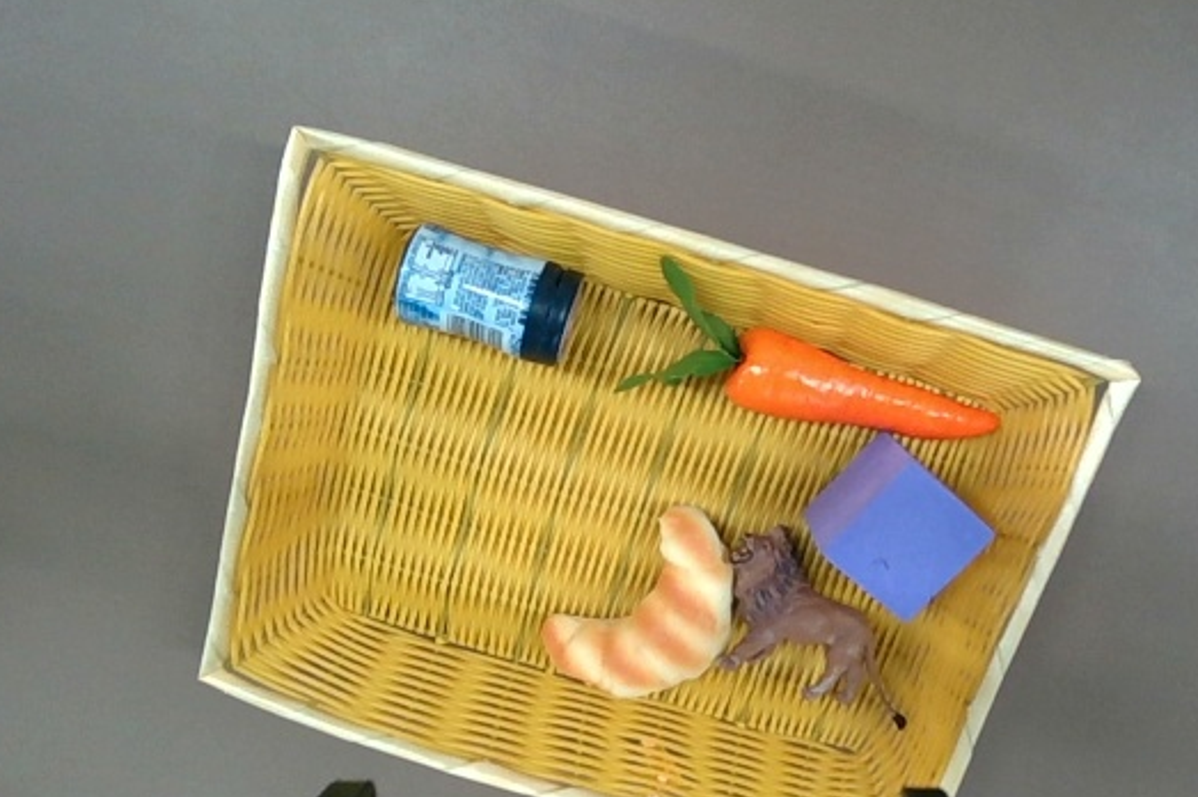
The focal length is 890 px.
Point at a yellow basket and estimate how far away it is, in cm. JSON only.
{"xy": [438, 493], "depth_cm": 47.8}
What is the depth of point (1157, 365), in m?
0.463
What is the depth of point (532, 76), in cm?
43.1
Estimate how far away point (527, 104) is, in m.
0.434
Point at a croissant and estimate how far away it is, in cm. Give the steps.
Position in the image: (647, 651)
Edges: (586, 681), (725, 555)
Size in the image = sqrt((725 - 586)^2 + (681 - 555)^2) = 188 px
Actual size ≈ 10.1 cm
Depth = focal length * actual size / size in the image = 890 * 10.1 / 188 = 47.8 cm
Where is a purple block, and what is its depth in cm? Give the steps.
Position in the image: (892, 527)
Edges: (840, 474), (949, 582)
Size in the image = sqrt((949 - 840)^2 + (582 - 474)^2) = 153 px
Actual size ≈ 7.8 cm
Depth = focal length * actual size / size in the image = 890 * 7.8 / 153 = 45.4 cm
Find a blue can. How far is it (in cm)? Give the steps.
Position in the image: (500, 298)
Edges: (400, 268), (570, 320)
Size in the image = sqrt((570 - 400)^2 + (320 - 268)^2) = 178 px
Actual size ≈ 8.0 cm
Depth = focal length * actual size / size in the image = 890 * 8.0 / 178 = 40.0 cm
